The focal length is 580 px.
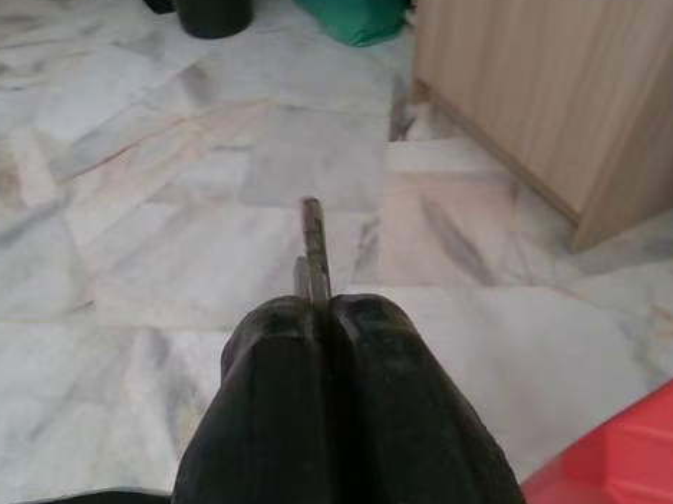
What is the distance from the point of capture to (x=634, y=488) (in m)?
0.448

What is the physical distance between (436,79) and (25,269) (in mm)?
989

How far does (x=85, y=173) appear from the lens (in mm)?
1363

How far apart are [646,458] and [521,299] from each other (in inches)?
25.12

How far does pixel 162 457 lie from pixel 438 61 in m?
0.984

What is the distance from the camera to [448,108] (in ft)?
4.396

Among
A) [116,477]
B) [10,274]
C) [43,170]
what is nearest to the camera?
[116,477]

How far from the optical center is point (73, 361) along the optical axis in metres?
1.032

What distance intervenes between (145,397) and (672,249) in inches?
40.69

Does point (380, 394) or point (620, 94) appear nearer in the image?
point (380, 394)

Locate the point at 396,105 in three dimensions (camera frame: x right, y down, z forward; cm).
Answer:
(14.9, -36.9, 148.2)

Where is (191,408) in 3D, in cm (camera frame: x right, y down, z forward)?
(-24.9, 26.8, 96.7)

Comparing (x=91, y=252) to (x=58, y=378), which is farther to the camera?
(x=91, y=252)

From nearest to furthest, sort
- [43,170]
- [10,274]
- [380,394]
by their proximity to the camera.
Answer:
[380,394] → [10,274] → [43,170]

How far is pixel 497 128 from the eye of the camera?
3.964 feet

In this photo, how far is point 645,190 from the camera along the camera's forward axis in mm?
1096

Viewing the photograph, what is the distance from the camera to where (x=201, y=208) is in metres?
1.270

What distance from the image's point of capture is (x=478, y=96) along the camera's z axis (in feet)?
4.001

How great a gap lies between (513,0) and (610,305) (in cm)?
56.7

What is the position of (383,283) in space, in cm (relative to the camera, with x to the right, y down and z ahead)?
(8.9, 6.1, 112.1)

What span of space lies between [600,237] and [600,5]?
44.4cm

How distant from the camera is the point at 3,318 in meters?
1.096
